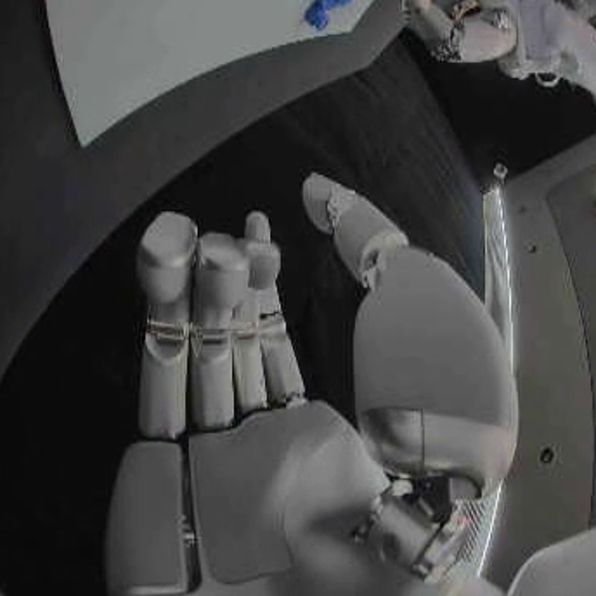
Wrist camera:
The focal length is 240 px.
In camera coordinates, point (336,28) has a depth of 0.24 m.
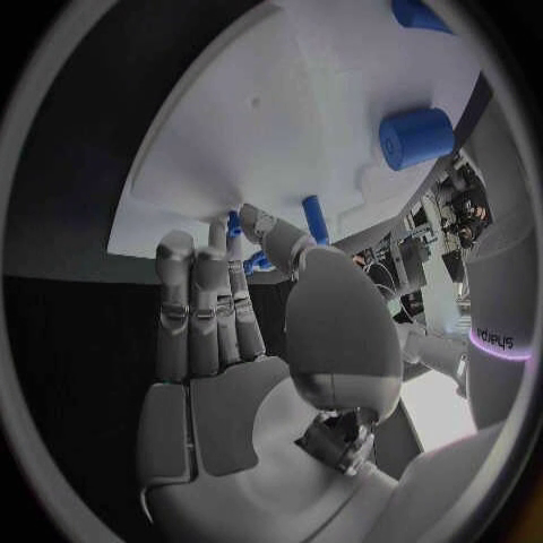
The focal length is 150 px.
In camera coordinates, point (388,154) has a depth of 0.08 m.
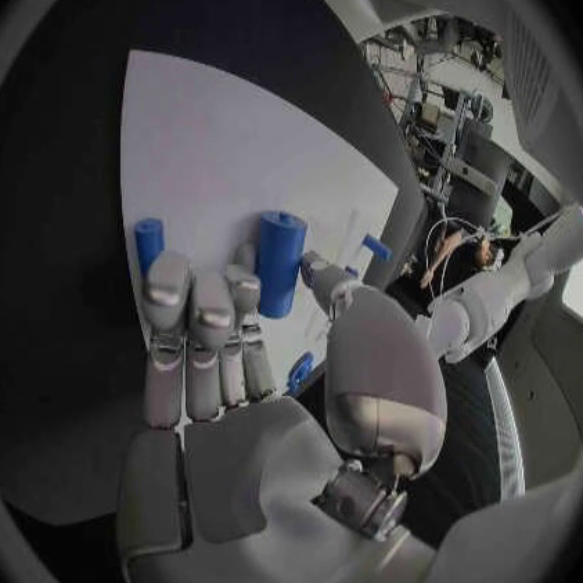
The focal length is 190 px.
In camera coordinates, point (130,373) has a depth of 0.10 m.
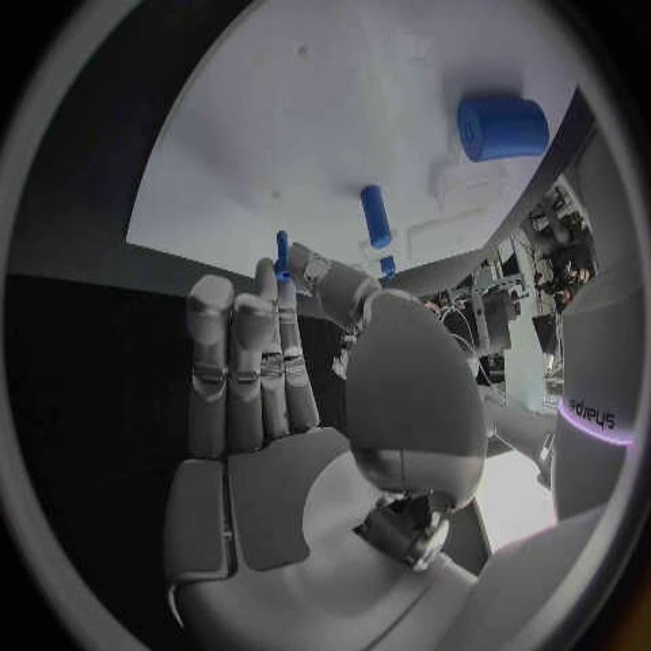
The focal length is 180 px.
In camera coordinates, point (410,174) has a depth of 0.12 m.
